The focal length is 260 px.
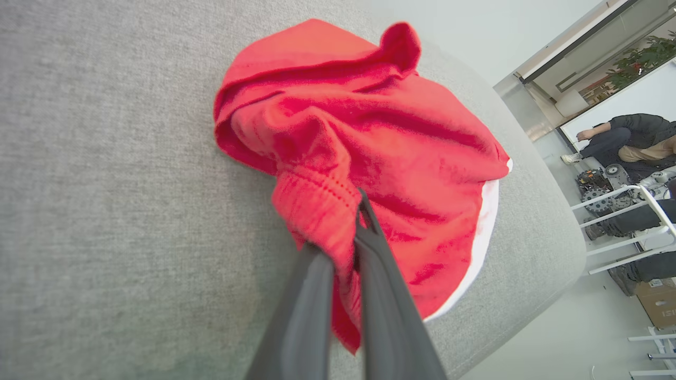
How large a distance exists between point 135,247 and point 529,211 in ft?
1.317

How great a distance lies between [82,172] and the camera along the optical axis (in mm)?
92

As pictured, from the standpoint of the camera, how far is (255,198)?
0.418 feet

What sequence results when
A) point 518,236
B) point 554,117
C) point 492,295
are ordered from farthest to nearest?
point 554,117 → point 518,236 → point 492,295

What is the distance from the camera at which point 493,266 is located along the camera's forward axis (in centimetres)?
23.1

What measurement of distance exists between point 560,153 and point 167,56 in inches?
173.47

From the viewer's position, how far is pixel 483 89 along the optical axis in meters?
0.482

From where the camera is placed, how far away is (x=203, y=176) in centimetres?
11.7

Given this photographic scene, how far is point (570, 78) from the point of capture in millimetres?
3518

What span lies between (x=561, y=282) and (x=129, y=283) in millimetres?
450

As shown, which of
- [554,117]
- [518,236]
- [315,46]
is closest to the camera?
[315,46]

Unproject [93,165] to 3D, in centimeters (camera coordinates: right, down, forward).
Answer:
(-9.5, -0.6, 9.5)

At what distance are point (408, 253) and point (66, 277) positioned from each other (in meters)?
0.153

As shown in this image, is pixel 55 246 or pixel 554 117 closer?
pixel 55 246

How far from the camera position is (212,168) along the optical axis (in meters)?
0.120

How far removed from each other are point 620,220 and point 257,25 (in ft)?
11.437

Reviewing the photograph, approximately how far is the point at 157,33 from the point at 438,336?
248 mm

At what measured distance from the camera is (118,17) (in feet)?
0.412

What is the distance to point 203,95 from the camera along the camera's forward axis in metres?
0.133

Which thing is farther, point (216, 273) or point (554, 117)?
point (554, 117)

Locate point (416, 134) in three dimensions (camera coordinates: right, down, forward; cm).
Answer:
(5.0, -3.0, 16.5)

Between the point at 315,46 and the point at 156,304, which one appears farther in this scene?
the point at 315,46

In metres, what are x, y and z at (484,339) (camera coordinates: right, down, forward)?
(0.114, 0.126, 0.198)
